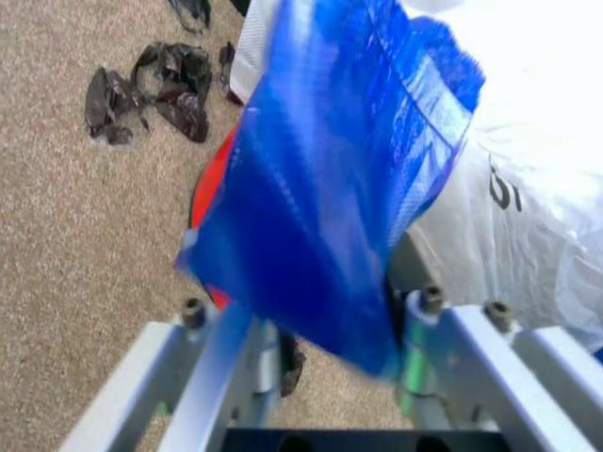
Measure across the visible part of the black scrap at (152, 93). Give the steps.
Actual size ~ 12.5 cm
Edge pixels: (88, 93), (207, 93)
Size in pixels = 207 - 88 = 119 px
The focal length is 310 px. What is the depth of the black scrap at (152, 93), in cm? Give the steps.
Depth = focal length * actual size / size in pixels = 310 * 12.5 / 119 = 32.6 cm
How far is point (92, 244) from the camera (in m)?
0.287
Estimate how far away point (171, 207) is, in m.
0.340
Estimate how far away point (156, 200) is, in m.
0.331
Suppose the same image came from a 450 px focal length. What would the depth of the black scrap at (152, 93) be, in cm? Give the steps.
Depth = focal length * actual size / size in pixels = 450 * 12.5 / 119 = 47.3 cm
